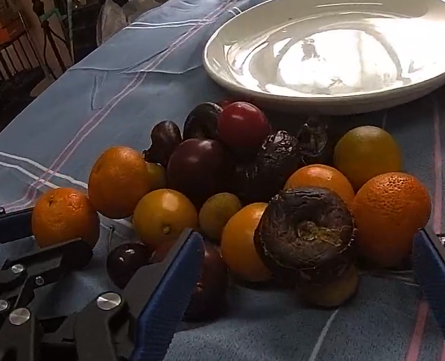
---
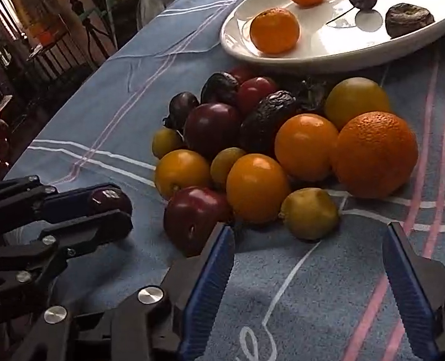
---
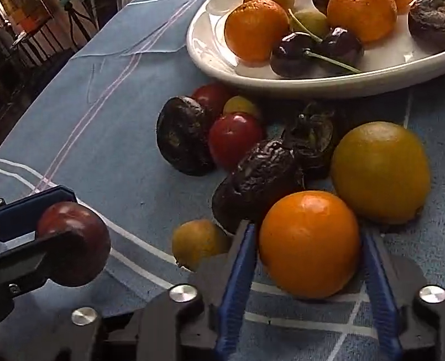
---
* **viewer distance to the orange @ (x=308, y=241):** 11 centimeters.
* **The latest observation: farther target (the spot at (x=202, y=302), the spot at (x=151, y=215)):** The spot at (x=151, y=215).
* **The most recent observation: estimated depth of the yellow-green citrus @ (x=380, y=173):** 11 centimeters.
